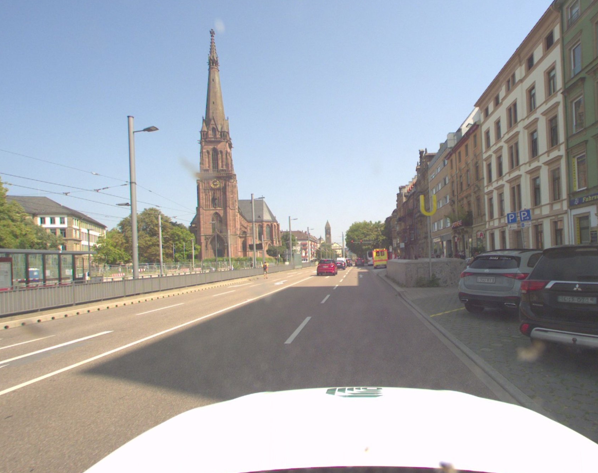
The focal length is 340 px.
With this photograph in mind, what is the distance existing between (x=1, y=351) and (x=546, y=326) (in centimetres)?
977

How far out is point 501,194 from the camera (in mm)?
30157

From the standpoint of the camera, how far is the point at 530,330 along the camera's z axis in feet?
14.1

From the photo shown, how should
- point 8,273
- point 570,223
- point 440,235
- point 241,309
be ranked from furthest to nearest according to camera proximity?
point 440,235, point 8,273, point 570,223, point 241,309

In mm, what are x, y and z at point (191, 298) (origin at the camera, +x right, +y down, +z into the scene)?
(-5068, 3019, 17616)

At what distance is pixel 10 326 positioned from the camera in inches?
453

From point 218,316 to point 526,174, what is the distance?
25.8 m

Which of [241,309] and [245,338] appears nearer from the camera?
[245,338]

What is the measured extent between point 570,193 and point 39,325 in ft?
86.6

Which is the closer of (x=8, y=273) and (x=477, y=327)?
(x=477, y=327)

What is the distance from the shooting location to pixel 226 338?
275 inches

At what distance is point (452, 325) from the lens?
7.00 m

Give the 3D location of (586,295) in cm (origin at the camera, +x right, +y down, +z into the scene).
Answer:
(357, 72, 375)

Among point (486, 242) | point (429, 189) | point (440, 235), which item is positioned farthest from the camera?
point (429, 189)

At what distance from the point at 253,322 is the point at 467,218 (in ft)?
117

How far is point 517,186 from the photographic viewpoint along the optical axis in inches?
1035

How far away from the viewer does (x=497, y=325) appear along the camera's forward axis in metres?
6.75

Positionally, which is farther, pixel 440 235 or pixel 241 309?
pixel 440 235

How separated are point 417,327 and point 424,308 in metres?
2.79

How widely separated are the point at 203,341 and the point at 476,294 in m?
6.11

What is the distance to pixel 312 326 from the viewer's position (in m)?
7.89

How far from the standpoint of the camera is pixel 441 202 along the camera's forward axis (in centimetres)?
5290

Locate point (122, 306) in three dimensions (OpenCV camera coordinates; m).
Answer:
(-7.30, 3.00, 15.77)
